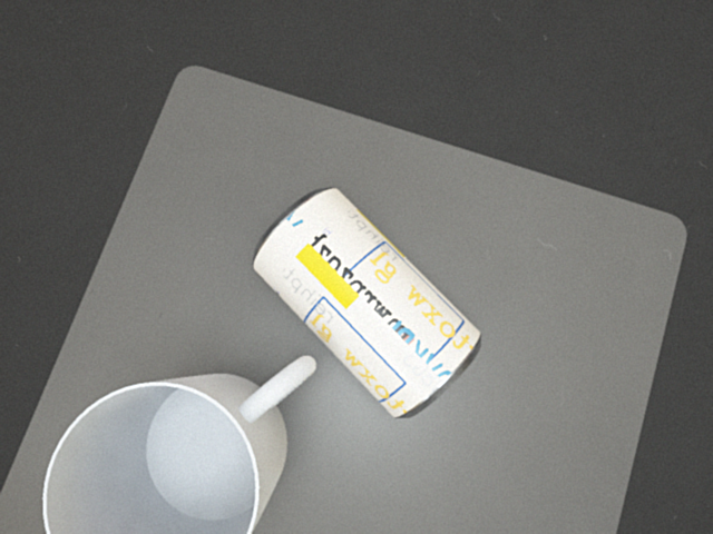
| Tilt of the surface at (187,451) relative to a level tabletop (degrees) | 0° |
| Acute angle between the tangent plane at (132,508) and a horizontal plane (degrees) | 89° |
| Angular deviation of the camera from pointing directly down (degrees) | 9° |
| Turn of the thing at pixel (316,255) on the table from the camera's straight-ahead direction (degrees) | 43° |
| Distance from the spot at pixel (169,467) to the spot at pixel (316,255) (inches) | 6 inches |
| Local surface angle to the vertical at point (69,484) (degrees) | 1° |
